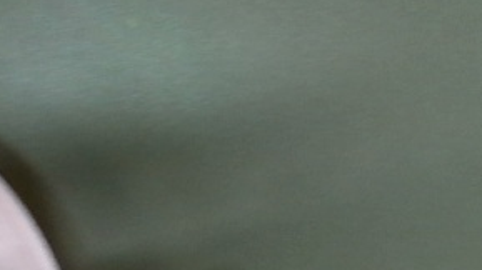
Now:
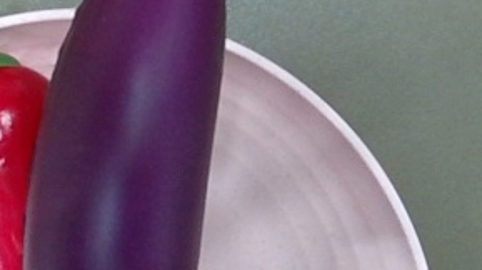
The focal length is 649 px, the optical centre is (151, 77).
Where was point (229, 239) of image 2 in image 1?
out of view
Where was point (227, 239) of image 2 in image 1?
out of view
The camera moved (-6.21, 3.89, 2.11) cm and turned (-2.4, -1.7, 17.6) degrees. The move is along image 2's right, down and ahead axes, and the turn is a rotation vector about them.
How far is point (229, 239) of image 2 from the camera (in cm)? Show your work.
In image 1: out of view, so can't triangulate
Estimated depth ≈ 19.5 cm
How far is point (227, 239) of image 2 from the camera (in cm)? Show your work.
In image 1: out of view, so can't triangulate
Estimated depth ≈ 19.5 cm
